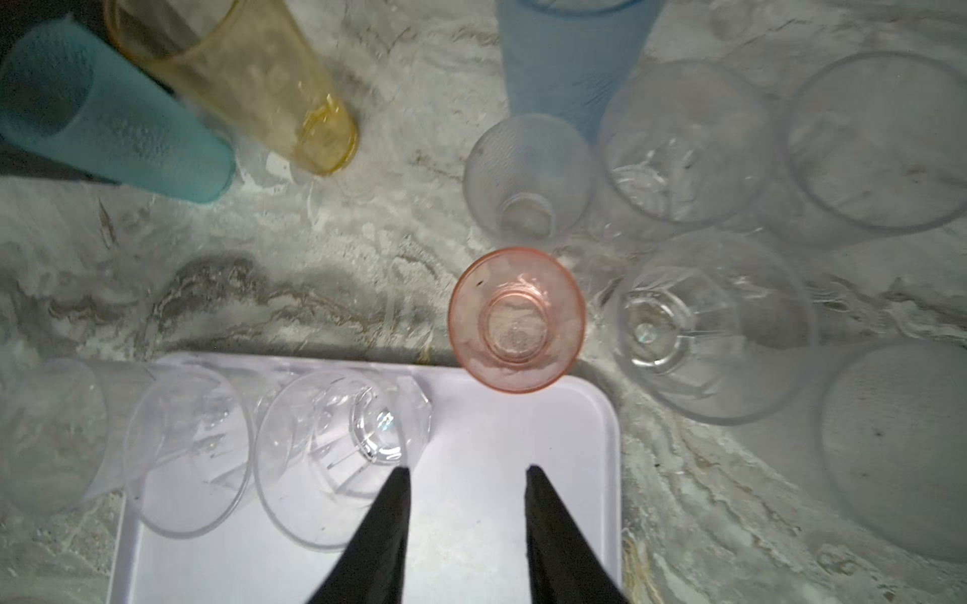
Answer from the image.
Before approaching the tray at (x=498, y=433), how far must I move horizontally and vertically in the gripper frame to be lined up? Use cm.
It's 2 cm to the right and 10 cm down in the gripper's frame.
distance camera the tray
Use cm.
Looks like 25 cm.
